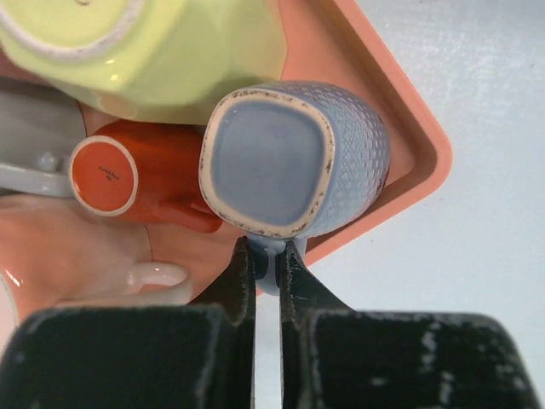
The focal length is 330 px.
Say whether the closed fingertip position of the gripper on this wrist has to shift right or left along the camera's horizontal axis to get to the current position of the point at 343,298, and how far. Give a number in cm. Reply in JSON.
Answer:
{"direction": "right", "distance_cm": 4.7}

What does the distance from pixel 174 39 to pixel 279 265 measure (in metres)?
0.077

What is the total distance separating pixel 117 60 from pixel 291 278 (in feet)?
0.255

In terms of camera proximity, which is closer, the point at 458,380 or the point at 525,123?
the point at 458,380

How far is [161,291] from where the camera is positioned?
0.180 metres

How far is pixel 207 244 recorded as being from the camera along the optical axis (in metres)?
0.215

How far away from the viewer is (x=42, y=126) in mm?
187

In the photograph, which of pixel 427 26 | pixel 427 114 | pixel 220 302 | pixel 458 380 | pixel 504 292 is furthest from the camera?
pixel 504 292

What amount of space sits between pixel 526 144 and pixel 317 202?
14.9 cm

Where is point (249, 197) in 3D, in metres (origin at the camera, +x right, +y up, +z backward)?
(-0.009, 0.003, -0.112)

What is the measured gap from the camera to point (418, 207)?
19.9 centimetres

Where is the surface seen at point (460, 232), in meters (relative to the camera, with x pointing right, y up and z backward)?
(0.110, -0.015, -0.197)

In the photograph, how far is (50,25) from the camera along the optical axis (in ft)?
0.292

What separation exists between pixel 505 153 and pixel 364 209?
0.104m

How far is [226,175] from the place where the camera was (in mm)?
112

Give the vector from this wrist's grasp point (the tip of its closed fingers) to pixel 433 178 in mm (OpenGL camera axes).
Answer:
(79, 32, -12)

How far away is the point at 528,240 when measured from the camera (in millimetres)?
191

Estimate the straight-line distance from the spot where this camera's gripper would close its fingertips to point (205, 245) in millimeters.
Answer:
79

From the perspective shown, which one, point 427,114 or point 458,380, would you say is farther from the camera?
point 427,114

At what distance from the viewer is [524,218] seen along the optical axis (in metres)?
0.189

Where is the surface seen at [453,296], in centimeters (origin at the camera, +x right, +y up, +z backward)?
(11.1, -5.6, -20.6)

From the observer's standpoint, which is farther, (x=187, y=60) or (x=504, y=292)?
(x=504, y=292)

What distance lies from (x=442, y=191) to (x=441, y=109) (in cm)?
4.7

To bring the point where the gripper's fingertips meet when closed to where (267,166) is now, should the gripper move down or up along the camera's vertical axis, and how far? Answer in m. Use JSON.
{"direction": "up", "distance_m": 0.031}

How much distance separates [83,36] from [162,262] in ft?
0.498

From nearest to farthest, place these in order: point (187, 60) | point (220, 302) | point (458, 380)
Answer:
point (458, 380)
point (220, 302)
point (187, 60)

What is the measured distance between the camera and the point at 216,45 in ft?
0.368
